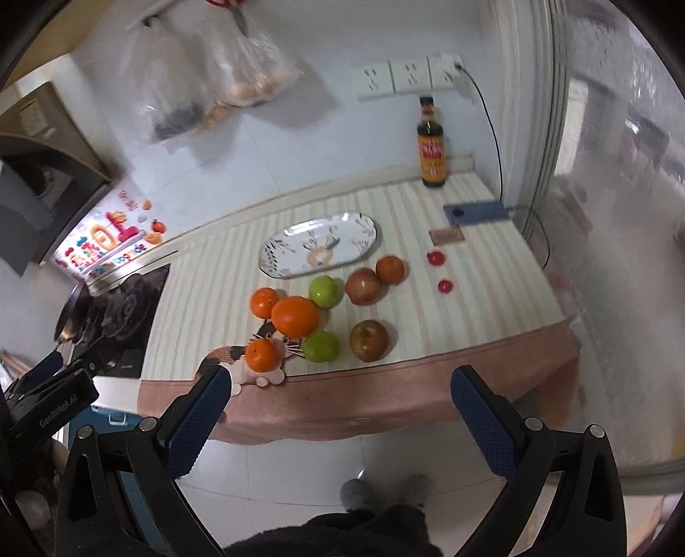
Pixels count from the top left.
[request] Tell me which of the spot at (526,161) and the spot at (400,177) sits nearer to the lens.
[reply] the spot at (526,161)
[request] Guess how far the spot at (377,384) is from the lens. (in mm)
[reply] 407 millimeters
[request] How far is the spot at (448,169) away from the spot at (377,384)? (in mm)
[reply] 591 millimeters
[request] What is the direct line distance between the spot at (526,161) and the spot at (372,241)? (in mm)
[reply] 437 millimeters
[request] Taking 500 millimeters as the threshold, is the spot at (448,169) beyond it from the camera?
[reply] yes
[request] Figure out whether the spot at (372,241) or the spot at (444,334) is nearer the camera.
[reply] the spot at (444,334)
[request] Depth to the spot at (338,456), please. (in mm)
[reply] 1004 millimeters
